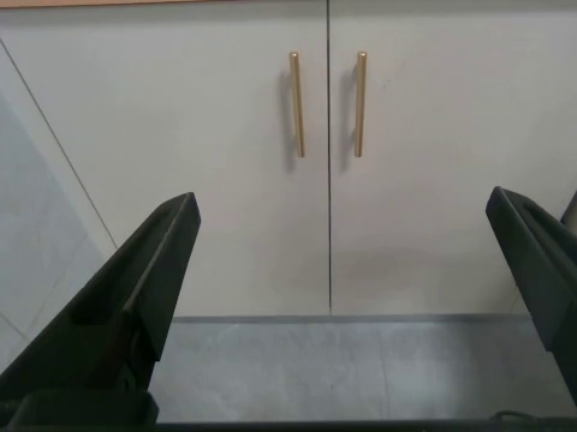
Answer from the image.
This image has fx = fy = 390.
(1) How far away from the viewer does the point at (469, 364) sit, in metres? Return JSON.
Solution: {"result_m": 0.847}
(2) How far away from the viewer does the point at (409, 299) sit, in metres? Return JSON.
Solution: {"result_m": 0.810}
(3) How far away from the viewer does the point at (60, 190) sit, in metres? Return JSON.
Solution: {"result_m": 0.622}
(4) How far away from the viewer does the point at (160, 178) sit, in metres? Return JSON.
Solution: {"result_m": 0.604}
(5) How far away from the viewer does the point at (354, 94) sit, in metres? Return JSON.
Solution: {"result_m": 0.495}
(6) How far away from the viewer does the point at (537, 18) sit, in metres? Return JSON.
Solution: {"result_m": 0.418}
